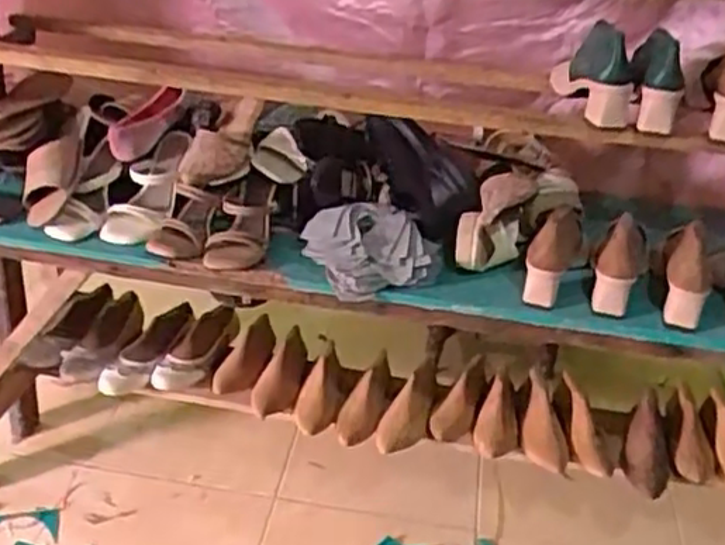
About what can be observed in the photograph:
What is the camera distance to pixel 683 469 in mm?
1521

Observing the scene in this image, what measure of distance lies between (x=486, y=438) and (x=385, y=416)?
196mm

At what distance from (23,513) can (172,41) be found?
943mm

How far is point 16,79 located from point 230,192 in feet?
1.781

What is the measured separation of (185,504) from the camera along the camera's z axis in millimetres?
1681

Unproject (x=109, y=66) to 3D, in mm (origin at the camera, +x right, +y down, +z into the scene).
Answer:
(-402, -326, 1319)

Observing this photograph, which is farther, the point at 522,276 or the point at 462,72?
the point at 462,72

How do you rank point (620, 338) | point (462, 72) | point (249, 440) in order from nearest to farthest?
point (620, 338), point (462, 72), point (249, 440)

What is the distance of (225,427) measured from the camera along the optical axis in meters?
1.848

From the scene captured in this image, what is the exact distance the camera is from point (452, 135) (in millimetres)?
1308

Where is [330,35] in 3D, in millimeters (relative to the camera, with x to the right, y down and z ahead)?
(-66, -483, 1691)

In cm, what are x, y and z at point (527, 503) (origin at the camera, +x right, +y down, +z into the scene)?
(33.6, 47.1, 170.9)

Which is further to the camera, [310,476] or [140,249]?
[310,476]

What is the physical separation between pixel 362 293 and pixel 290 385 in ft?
1.718

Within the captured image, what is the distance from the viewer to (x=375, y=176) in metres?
1.406

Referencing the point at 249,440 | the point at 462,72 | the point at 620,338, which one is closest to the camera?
the point at 620,338

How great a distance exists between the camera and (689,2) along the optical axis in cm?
142.5

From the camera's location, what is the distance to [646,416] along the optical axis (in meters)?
1.615

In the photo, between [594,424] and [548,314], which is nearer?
[548,314]

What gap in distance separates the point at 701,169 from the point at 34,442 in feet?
4.879

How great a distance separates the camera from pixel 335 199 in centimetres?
138.8

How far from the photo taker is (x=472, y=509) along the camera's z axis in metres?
1.662

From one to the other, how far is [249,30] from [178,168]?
0.324 m
